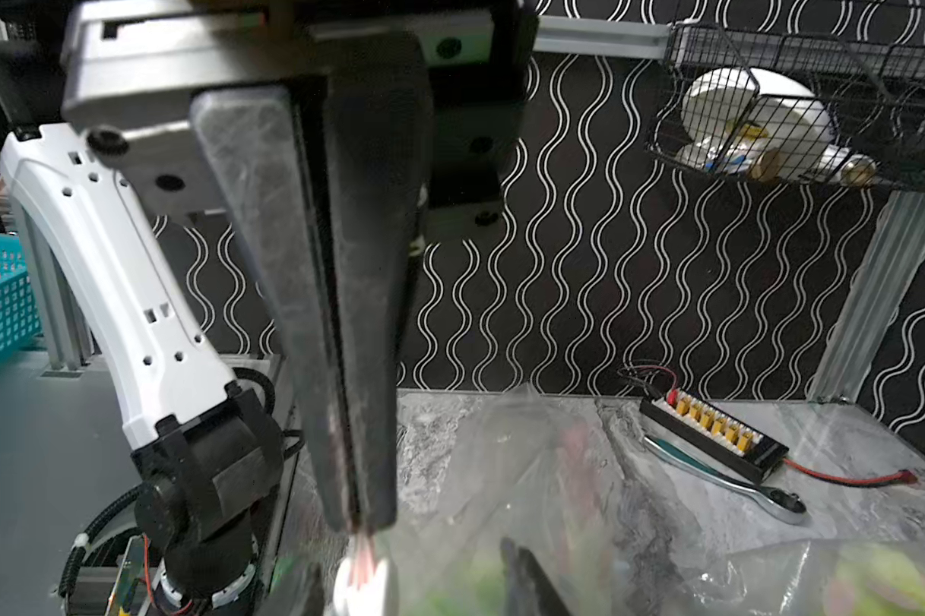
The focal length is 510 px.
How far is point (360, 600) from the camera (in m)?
0.093
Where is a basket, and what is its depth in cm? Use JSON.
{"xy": [780, 102], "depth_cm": 40.5}
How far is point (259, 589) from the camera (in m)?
0.390
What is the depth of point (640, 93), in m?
0.568
